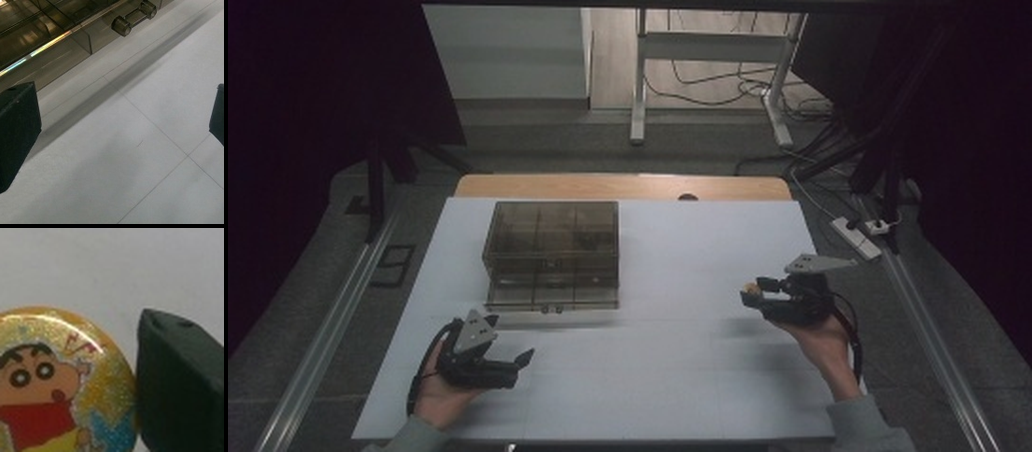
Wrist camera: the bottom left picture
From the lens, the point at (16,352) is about 3.5 in away.
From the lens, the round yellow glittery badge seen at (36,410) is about 3.5 in away.
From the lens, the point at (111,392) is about 3.6 in away.
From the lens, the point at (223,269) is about 9.2 in away.
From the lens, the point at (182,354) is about 3.4 in away.
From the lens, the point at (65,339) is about 3.6 in away.
